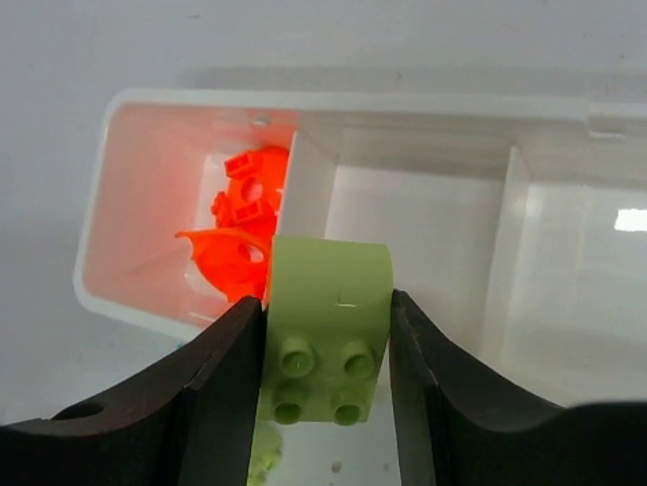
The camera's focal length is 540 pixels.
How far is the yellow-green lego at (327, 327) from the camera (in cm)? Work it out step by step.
Real size ≈ 4.8 cm
Edges: (319, 421), (335, 240)
Apparent size = √((335 - 319)² + (421 - 240)²) = 182 px
Distance = focal length · real size / apparent size = 540 · 4.8 / 182 = 14.2 cm
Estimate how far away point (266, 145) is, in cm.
25.2
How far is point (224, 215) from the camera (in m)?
0.254
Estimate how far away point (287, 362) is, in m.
0.135
